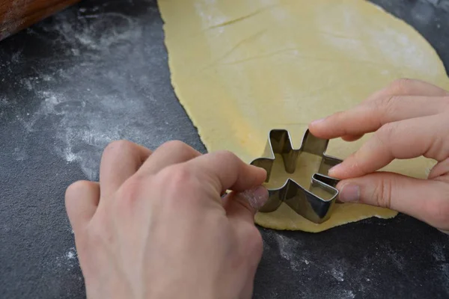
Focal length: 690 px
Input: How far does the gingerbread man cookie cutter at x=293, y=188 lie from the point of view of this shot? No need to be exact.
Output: The gingerbread man cookie cutter at x=293, y=188 sits about 16 in away.
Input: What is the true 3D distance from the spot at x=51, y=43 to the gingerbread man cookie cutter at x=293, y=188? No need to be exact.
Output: Somewhere around 9 in.
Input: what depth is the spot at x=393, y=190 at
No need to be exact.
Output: It's roughly 15 in from the lens.
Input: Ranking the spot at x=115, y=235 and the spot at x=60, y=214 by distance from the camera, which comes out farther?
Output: It's the spot at x=60, y=214.
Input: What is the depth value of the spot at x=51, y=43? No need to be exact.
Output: The depth is 20 in.
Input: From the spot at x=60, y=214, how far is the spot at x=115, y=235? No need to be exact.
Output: About 4 in, straight-line.
